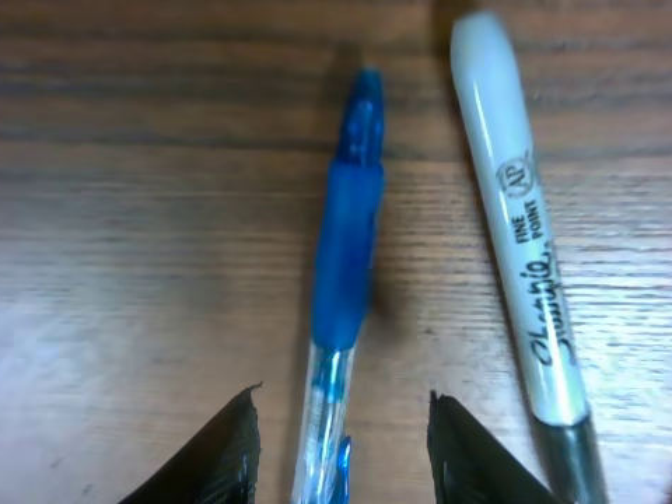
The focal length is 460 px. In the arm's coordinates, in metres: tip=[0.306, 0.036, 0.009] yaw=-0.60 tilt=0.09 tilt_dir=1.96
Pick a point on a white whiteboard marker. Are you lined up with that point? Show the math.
White whiteboard marker: pixel (482, 56)
Going straight down, the gripper lands at: (349, 380)
Gap right in the picture ≈ 0.022 m
Gap up in the picture ≈ 0.070 m
Picture right, in the arm's axes = (cos(yaw), sin(yaw)) = (cos(-0.60), sin(-0.60)) = (0.825, -0.565)
Picture up, in the arm's axes = (-sin(yaw), cos(yaw)) = (0.565, 0.825)
Move = gap right * picture right + gap up * picture up = 0.022 * (0.825, -0.565) + 0.070 * (0.565, 0.825) = (0.058, 0.045) m
Goal = tip + move = (0.306, 0.036) + (0.058, 0.045) = (0.364, 0.081) m
Distance to move = sqrt(0.058^2 + 0.045^2) = 0.073 m
Lined up (within 0.02 m)? 0.073 >= 0.02, so no
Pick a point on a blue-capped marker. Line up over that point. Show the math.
Blue-capped marker: pixel (345, 252)
Going straight down, the gripper lands at: (349, 380)
Gap right in the picture ≈ -0.001 m
Gap up in the picture ≈ 0.032 m
Picture right, in the arm's axes = (cos(yaw), sin(yaw)) = (cos(-0.60), sin(-0.60)) = (0.825, -0.565)
Picture up, in the arm's axes = (-sin(yaw), cos(yaw)) = (0.565, 0.825)
Move = gap right * picture right + gap up * picture up = -0.001 * (0.825, -0.565) + 0.032 * (0.565, 0.825) = (0.017, 0.027) m
Goal = tip + move = (0.306, 0.036) + (0.017, 0.027) = (0.323, 0.063) m
Distance to move = sqrt(0.017^2 + 0.027^2) = 0.032 m
Already lined up (within 0.02 m)? 0.032 >= 0.02, so no
